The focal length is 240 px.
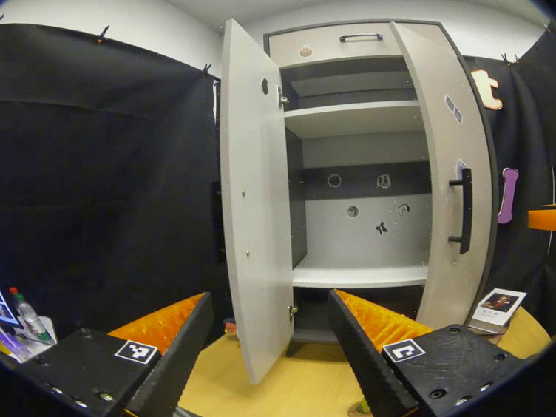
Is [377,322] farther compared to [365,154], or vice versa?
[365,154]

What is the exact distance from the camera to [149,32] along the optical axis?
0.942 meters

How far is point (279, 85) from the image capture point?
1.563 ft

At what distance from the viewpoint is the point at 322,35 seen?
439mm

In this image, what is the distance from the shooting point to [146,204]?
2.712 feet

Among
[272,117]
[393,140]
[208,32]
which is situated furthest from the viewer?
[208,32]

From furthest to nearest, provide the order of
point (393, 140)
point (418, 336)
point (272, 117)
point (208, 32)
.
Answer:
1. point (208, 32)
2. point (393, 140)
3. point (272, 117)
4. point (418, 336)

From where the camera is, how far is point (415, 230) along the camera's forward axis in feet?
2.142

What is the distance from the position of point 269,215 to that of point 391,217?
452 millimetres

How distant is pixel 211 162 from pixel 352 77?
2.693 ft

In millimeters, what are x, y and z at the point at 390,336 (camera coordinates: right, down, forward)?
(53, 70, 89)

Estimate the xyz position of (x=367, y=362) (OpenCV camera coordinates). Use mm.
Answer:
(38, 75, 76)

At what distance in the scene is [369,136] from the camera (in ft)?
2.152

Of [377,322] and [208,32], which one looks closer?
[377,322]

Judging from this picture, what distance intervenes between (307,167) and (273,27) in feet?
5.358

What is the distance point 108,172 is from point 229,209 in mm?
676

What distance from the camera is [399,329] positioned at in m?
0.093

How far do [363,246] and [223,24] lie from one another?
2.181 m

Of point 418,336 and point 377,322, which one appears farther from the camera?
point 377,322

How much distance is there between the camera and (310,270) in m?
0.590

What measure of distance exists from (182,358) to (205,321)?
47 mm

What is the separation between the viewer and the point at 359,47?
41.3 centimetres

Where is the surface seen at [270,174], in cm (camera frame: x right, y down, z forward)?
(-1.2, -6.5, 40.8)
